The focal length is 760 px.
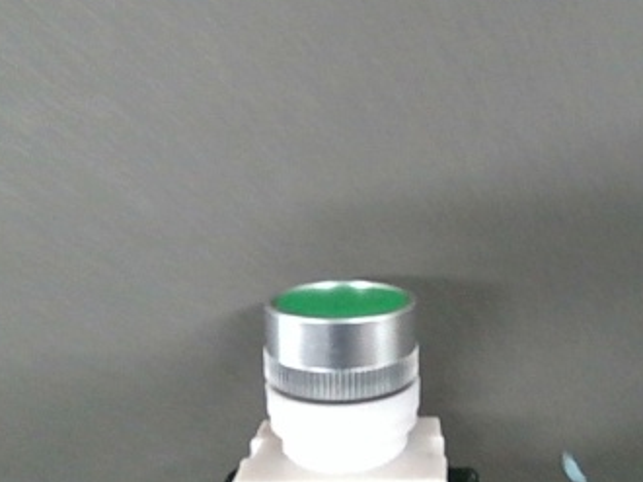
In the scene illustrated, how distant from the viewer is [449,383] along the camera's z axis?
16.3 cm

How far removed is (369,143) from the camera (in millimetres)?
159

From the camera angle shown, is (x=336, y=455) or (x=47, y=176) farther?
(x=47, y=176)

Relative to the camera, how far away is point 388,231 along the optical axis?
0.527 feet

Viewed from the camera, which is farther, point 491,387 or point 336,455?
point 491,387

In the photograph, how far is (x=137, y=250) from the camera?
16.6 cm

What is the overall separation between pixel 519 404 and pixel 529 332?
0.016 meters

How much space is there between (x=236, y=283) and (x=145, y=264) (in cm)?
2.0

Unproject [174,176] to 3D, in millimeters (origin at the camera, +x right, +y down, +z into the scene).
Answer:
(-30, -13, 163)

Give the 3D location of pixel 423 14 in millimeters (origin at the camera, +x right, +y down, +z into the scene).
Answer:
(21, -46, 155)

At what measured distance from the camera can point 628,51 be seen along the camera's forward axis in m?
0.152

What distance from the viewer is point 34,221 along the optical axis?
0.548 feet

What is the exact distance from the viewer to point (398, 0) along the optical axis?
0.508 ft

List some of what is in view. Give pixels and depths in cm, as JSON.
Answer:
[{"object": "green button", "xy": [340, 438], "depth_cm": 13.1}]

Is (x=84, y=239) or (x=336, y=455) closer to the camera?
(x=336, y=455)

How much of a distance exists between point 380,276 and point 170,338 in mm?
48

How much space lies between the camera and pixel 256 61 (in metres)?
0.159

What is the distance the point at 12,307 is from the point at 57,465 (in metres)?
0.037
